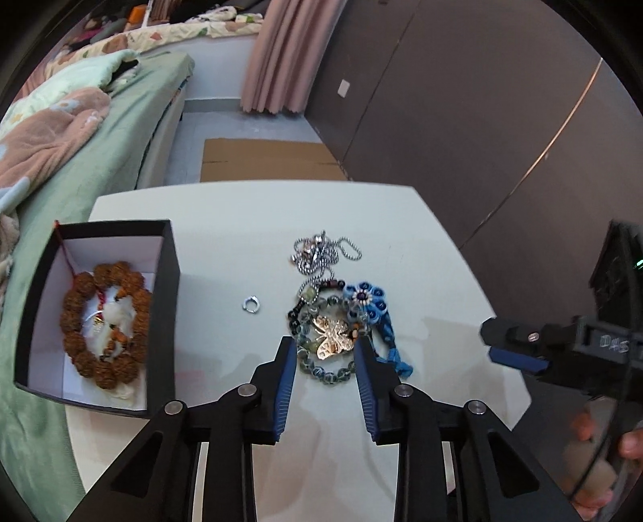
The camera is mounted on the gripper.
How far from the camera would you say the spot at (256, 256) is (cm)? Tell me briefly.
Maybe 20.5 cm.

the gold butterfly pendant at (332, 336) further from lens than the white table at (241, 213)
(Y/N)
N

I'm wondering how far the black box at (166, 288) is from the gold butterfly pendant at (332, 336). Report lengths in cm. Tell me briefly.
It's about 12.1 cm.

